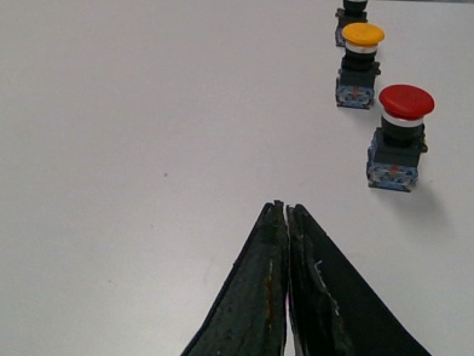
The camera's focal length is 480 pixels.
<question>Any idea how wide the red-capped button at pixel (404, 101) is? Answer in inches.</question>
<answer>1.4 in</answer>
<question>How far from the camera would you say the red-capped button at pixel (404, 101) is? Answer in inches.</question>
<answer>13.3 in</answer>
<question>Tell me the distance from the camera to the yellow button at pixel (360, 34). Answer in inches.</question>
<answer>17.4 in</answer>
